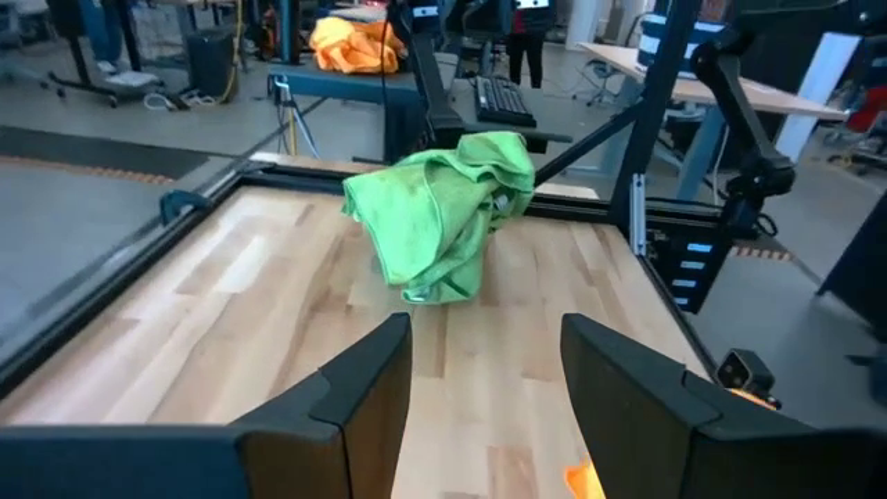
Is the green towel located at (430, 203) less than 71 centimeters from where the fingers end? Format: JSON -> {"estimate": true}
